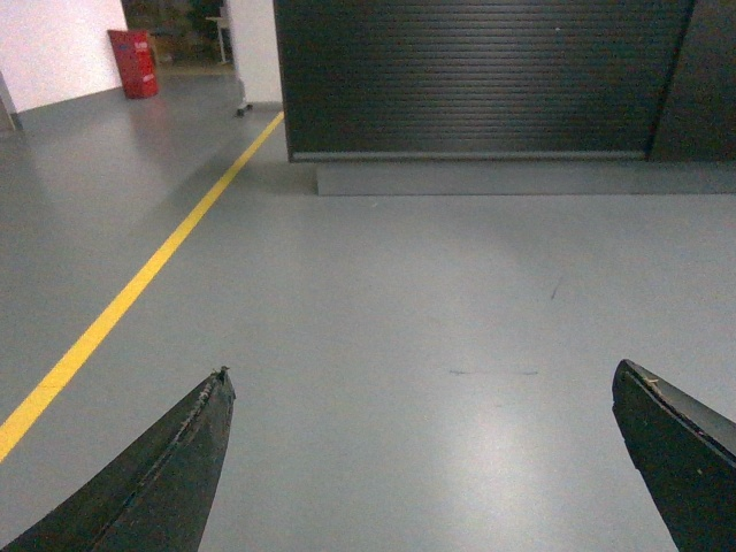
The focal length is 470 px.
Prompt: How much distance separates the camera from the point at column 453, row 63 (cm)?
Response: 151 centimeters

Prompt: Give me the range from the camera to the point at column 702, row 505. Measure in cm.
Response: 8 centimeters

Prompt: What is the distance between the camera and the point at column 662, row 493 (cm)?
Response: 8 centimeters

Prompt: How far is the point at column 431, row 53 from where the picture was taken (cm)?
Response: 149 centimeters

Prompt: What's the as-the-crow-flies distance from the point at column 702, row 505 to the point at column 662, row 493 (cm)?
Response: 1 centimeter

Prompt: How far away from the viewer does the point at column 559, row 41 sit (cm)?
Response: 149 centimeters

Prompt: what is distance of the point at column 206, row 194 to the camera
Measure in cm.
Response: 188 centimeters

